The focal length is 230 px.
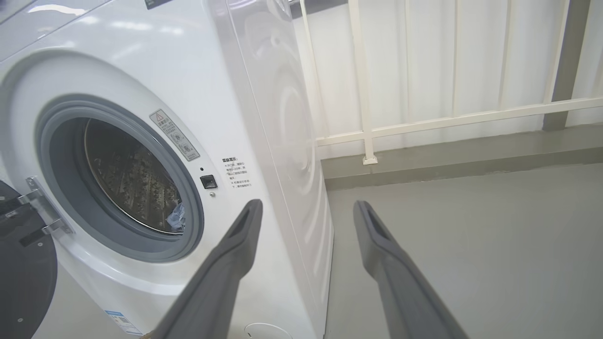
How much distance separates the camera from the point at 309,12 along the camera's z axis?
1050 millimetres

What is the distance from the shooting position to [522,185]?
903 millimetres

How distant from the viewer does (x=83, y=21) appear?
0.856 feet

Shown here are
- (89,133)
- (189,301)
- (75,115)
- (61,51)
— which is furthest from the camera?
(89,133)

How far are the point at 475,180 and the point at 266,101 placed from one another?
1.055 meters

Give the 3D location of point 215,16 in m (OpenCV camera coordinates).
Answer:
(-0.092, -0.186, 0.247)

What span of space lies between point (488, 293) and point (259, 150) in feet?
2.180

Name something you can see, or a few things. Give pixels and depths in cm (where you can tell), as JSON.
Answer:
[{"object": "dark grey-brown post", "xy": [563, 66]}, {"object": "low grey kerb", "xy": [471, 155], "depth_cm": 107.3}]

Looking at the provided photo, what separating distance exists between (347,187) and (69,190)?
1.024 m

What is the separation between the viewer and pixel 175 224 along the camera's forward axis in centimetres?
58.7

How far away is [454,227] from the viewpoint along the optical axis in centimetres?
79.5

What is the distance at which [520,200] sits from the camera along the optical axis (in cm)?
83.0

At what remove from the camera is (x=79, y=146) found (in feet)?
1.520

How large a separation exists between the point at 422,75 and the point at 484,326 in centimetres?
102.7

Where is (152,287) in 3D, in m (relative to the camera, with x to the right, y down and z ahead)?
(-0.337, 0.227, 0.519)

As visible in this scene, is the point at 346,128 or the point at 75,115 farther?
the point at 346,128

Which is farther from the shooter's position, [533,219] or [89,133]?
[533,219]

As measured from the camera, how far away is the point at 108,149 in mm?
574
